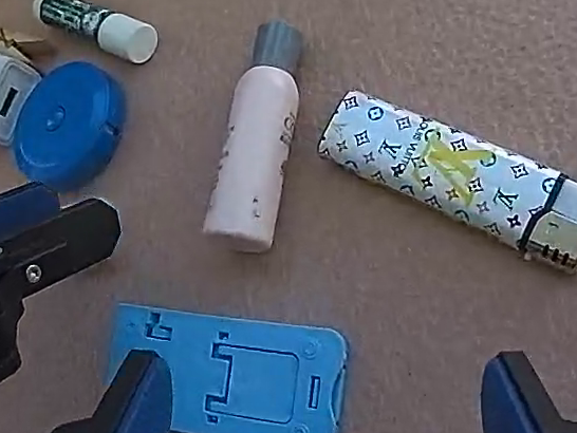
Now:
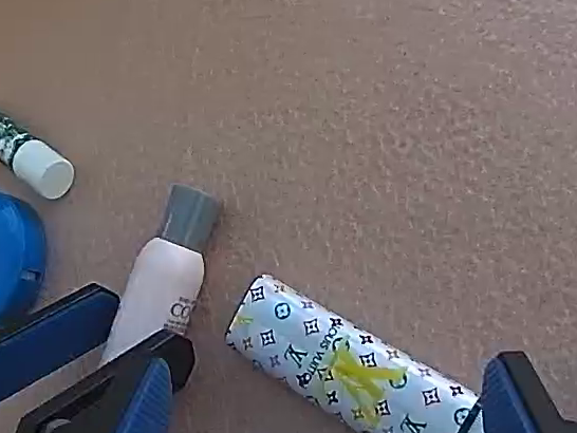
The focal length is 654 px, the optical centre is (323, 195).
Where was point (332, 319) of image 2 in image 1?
[422, 117]
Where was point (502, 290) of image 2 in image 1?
[568, 91]
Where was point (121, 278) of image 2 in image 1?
[205, 122]
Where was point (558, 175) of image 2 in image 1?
out of view
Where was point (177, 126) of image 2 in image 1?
out of view
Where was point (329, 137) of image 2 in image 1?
out of view
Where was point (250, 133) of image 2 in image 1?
out of view
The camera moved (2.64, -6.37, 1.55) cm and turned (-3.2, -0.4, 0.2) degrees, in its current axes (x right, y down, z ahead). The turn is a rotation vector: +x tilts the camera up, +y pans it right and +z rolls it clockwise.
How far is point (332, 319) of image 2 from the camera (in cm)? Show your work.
In image 1: (422, 117)
Lens distortion: small
Corrected for the turn = (422, 117) rotated by (3.2, 0.4, -0.2) degrees = (427, 79)
Shift in y = 79 - 319 = -240 px
Pixels from centre = 79 - 195 = -116 px
Depth = (focal length * move down - pixels from centre * move ahead) / shift = (654 * (-6.37) - (-116) * 1.55) / (-240) = (-4165.98 - (-179.8)) / (-240) = -3986.18 / (-240) = 16.6 cm
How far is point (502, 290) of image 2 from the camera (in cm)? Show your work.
In image 1: (568, 91)
Lens distortion: too large to triangulate
Depth ~ 15.8 cm
